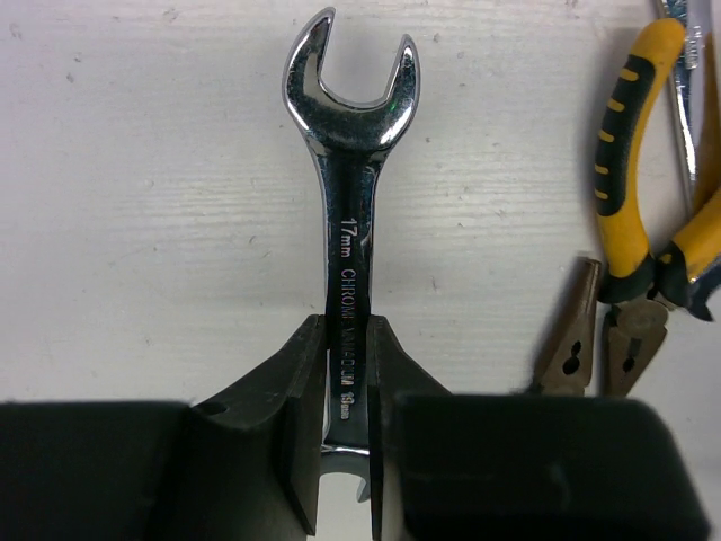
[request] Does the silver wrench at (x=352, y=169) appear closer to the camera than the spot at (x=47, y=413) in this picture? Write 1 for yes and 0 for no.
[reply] 0
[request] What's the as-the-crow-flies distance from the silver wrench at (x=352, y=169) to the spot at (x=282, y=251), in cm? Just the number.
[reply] 6.0
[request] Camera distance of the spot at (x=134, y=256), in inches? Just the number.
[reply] 6.6
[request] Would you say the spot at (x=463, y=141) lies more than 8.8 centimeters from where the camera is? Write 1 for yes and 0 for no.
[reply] 1
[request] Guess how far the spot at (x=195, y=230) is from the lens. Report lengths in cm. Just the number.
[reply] 16.5
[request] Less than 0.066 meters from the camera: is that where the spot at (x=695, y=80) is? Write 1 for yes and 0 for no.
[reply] 0
